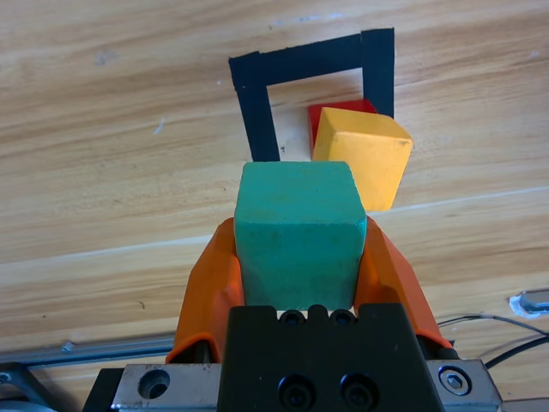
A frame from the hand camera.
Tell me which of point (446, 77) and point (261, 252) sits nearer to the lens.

point (261, 252)

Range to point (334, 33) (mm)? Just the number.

203

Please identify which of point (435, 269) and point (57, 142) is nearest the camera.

point (57, 142)

